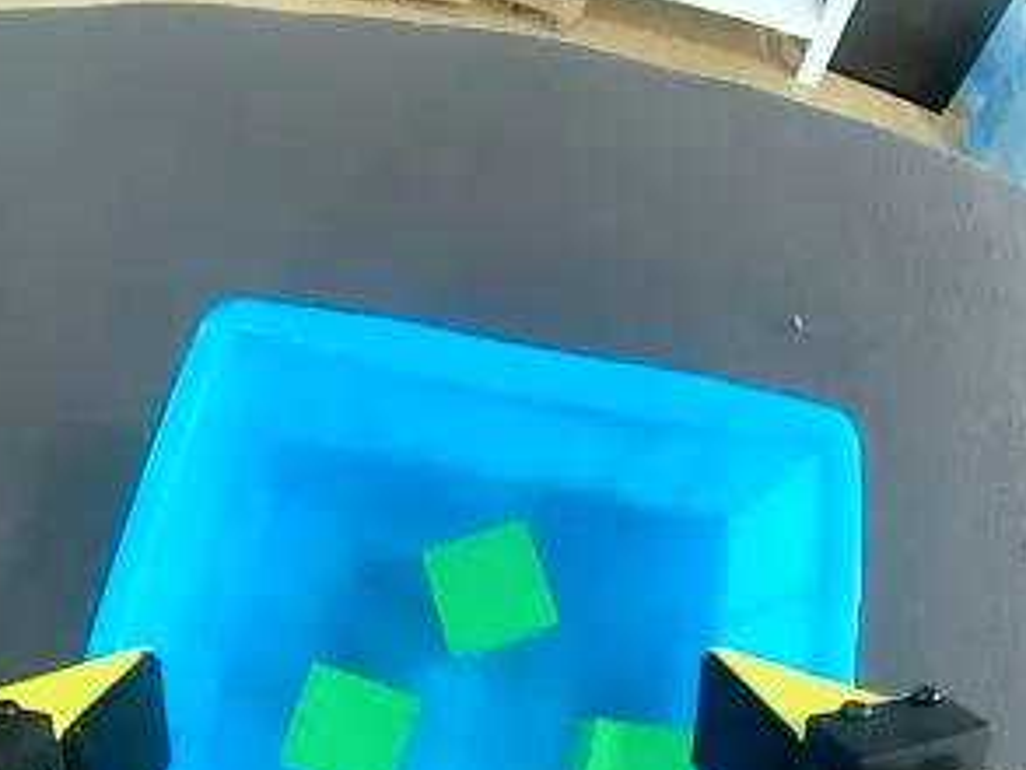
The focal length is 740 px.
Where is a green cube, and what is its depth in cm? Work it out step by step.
Position in the image: (491, 593)
Opposite edges: (471, 535), (507, 642)
Span in the image = √((507 − 471)² + (642 − 535)²) = 113 px
True span ≈ 2.9 cm
Depth = focal length × true span ÷ span in the image = 740 × 2.9 ÷ 113 = 19.0 cm
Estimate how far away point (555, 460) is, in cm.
20.9
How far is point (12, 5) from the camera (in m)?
1.44
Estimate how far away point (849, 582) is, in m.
0.15
